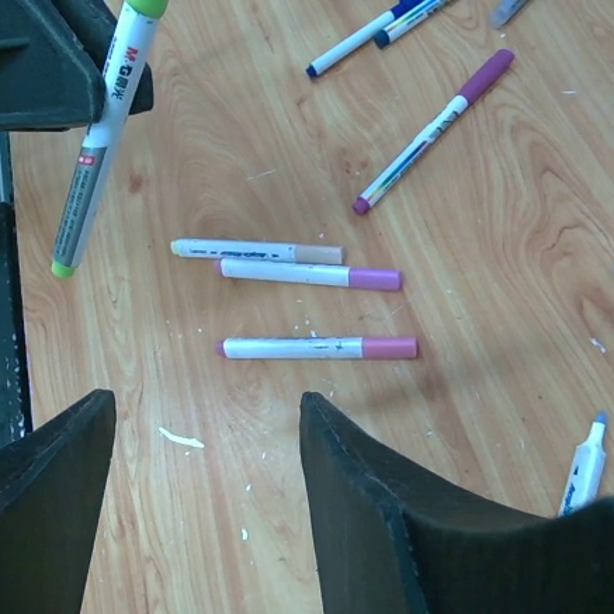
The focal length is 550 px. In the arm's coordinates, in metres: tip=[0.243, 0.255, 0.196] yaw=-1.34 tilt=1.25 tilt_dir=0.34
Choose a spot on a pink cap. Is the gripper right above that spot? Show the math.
Pink cap: at (375, 280)
Where the gripper would land: (317, 478)
Offset right in the picture ≈ 0.043 m
Offset up in the picture ≈ 0.115 m
Picture right, in the arm's axes = (cos(yaw), sin(yaw)) = (cos(-1.34), sin(-1.34)) = (0.229, -0.973)
Picture up, in the arm's axes = (-sin(yaw), cos(yaw)) = (0.973, 0.229)
Move = offset right * picture right + offset up * picture up = 0.043 * (0.229, -0.973) + 0.115 * (0.973, 0.229) = (0.122, -0.016) m
Goal = tip + move = (0.243, 0.255) + (0.122, -0.016) = (0.365, 0.239) m
Length of the move = sqrt(0.122^2 + (-0.016)^2) = 0.123 m
Lined up (within 0.02 m)? 0.123 >= 0.02, so no
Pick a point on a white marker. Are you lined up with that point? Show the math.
White marker: at (269, 252)
Where the gripper would land: (317, 478)
Offset right in the picture ≈ -0.023 m
Offset up in the picture ≈ 0.146 m
Picture right, in the arm's axes = (cos(yaw), sin(yaw)) = (cos(-1.34), sin(-1.34)) = (0.229, -0.973)
Picture up, in the arm's axes = (-sin(yaw), cos(yaw)) = (0.973, 0.229)
Move = offset right * picture right + offset up * picture up = -0.023 * (0.229, -0.973) + 0.146 * (0.973, 0.229) = (0.137, 0.056) m
Goal = tip + move = (0.243, 0.255) + (0.137, 0.056) = (0.380, 0.311) m
Length of the move = sqrt(0.137^2 + 0.056^2) = 0.148 m
Lined up (within 0.02 m)? 0.148 >= 0.02, so no
